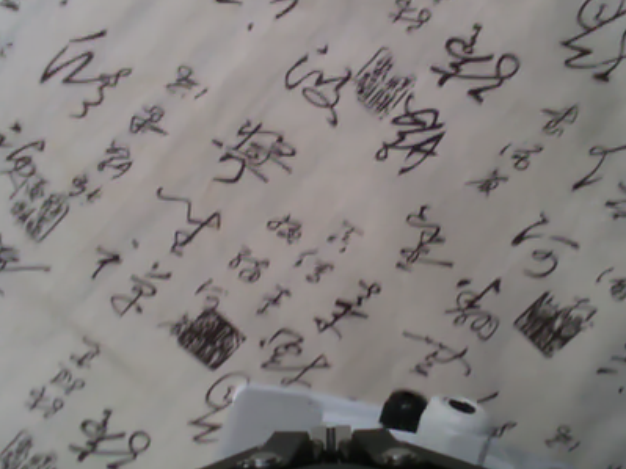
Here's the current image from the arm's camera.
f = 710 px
Prompt: Estimate the camera's range to the surface at <223, 66>. Answer in cm. Round it.
Response: That's 38 cm.

Prompt: Find the depth of the surface at <466, 69>. Answer in cm. Round it.
Response: I'd say 38 cm.

Prompt: Give the depth of the surface at <79, 193> relative to the camera. Answer in cm. Round it.
Response: The depth is 39 cm.

